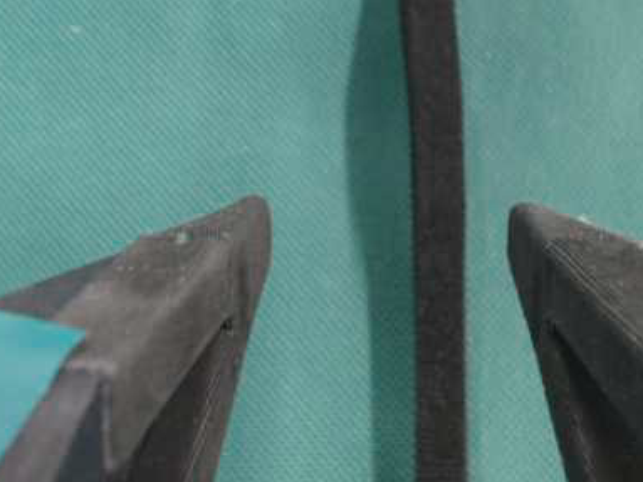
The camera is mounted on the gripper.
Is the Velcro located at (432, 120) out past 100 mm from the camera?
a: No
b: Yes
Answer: b
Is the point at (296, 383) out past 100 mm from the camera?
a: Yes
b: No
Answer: a
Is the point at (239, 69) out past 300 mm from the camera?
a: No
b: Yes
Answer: a
